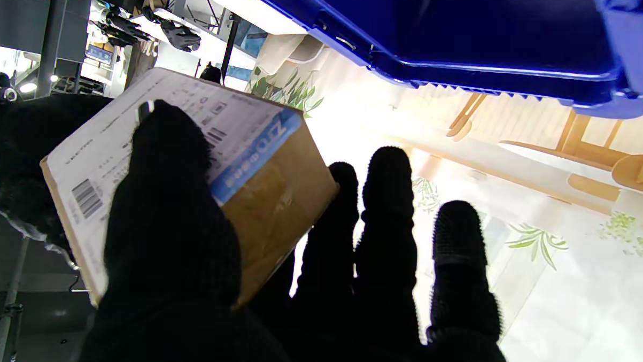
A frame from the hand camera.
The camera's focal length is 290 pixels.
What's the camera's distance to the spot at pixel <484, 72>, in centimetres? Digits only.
22.5
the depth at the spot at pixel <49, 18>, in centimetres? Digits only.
88.4
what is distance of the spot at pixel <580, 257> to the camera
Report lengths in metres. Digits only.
0.446
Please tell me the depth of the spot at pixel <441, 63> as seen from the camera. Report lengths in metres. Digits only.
0.248
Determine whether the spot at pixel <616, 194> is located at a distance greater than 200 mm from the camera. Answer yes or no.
yes
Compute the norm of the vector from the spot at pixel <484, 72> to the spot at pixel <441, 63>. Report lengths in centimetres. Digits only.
3.7
